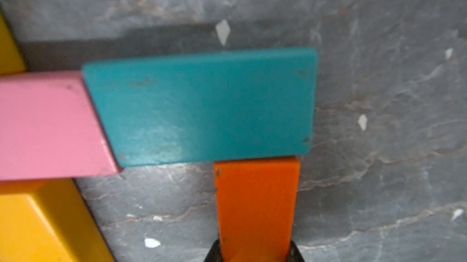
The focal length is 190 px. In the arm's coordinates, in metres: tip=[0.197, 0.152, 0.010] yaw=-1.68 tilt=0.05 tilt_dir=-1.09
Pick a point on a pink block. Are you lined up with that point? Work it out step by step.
Pink block: pixel (53, 138)
Going straight down, the gripper lands at: (260, 249)
Error right in the image: about -0.061 m
Error up in the image: about 0.064 m
Image right, in the arm's axes = (cos(yaw), sin(yaw)) = (cos(-1.68), sin(-1.68)) = (-0.109, -0.994)
Image up, in the arm's axes = (-sin(yaw), cos(yaw)) = (0.994, -0.109)
Move = error right * image right + error up * image up = -0.061 * (-0.109, -0.994) + 0.064 * (0.994, -0.109) = (0.070, 0.054) m
Goal = tip + move = (0.197, 0.152) + (0.070, 0.054) = (0.267, 0.206) m
Distance to move = sqrt(0.070^2 + 0.054^2) = 0.088 m
Lined up (within 0.02 m)? 0.088 >= 0.02, so no
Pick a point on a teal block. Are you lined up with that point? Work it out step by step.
Teal block: pixel (188, 129)
Going straight down, the gripper lands at: (260, 249)
Error right in the image: about -0.021 m
Error up in the image: about 0.066 m
Image right, in the arm's axes = (cos(yaw), sin(yaw)) = (cos(-1.68), sin(-1.68)) = (-0.109, -0.994)
Image up, in the arm's axes = (-sin(yaw), cos(yaw)) = (0.994, -0.109)
Move = error right * image right + error up * image up = -0.021 * (-0.109, -0.994) + 0.066 * (0.994, -0.109) = (0.068, 0.014) m
Goal = tip + move = (0.197, 0.152) + (0.068, 0.014) = (0.265, 0.166) m
Distance to move = sqrt(0.068^2 + 0.014^2) = 0.069 m
Lined up (within 0.02 m)? 0.069 >= 0.02, so no
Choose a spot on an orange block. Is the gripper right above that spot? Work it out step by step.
Orange block: pixel (255, 184)
Going straight down, the gripper lands at: (260, 249)
Error right in the image: about -0.003 m
Error up in the image: about 0.046 m
Image right, in the arm's axes = (cos(yaw), sin(yaw)) = (cos(-1.68), sin(-1.68)) = (-0.109, -0.994)
Image up, in the arm's axes = (-sin(yaw), cos(yaw)) = (0.994, -0.109)
Move = error right * image right + error up * image up = -0.003 * (-0.109, -0.994) + 0.046 * (0.994, -0.109) = (0.046, -0.002) m
Goal = tip + move = (0.197, 0.152) + (0.046, -0.002) = (0.243, 0.150) m
Distance to move = sqrt(0.046^2 + (-0.002)^2) = 0.046 m
Lined up (within 0.02 m)? 0.046 >= 0.02, so no
